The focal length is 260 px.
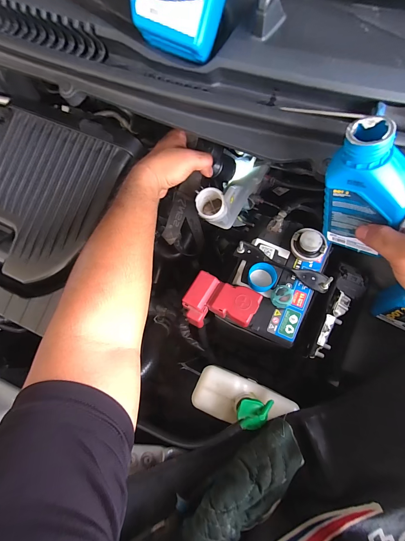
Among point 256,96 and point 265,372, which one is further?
point 265,372

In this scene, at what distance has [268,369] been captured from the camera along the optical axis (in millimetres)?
515

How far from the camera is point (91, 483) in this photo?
0.555ft

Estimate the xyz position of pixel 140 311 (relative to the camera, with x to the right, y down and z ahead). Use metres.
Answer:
(-0.066, 0.047, 0.289)

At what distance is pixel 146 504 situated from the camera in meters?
0.309

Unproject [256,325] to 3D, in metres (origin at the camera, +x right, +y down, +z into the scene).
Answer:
(0.080, 0.083, 0.374)

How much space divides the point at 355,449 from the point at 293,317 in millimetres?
187

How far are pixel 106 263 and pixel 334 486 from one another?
0.368 meters

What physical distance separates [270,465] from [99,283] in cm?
28.9

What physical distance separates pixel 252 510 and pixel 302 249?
0.357m

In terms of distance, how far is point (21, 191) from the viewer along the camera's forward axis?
17.55 inches

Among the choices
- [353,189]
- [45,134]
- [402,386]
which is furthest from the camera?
[45,134]

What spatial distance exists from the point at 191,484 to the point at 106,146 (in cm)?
49.2

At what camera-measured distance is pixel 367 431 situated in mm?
313

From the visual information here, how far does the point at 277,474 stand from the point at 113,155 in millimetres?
489

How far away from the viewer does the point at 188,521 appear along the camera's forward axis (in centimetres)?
28.4

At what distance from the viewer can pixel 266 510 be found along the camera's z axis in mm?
291

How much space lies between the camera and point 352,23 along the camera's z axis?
0.909ft

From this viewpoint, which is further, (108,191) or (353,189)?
(108,191)

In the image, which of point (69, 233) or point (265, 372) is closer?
point (69, 233)

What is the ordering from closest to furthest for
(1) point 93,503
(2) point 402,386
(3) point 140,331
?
(1) point 93,503 < (3) point 140,331 < (2) point 402,386

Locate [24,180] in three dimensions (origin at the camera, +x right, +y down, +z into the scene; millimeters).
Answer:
(-271, -133, 447)

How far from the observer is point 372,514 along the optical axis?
0.795 feet
